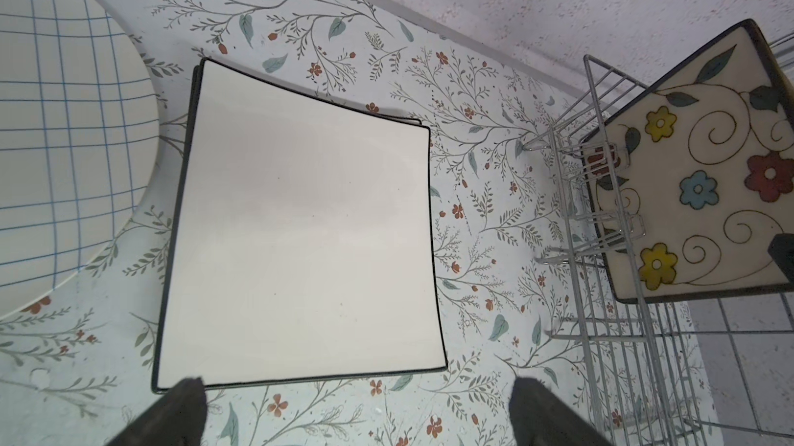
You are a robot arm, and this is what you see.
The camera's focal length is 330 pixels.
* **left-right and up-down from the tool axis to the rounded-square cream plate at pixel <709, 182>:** right by 0.341 m / down by 0.032 m
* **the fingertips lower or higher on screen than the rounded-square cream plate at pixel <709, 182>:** lower
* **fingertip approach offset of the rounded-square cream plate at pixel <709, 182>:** 0.227 m
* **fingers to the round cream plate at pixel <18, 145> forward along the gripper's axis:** 0.149 m
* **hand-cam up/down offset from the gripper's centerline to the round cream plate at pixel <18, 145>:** up by 0.027 m
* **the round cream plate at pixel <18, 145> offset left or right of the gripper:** left by 0.217 m
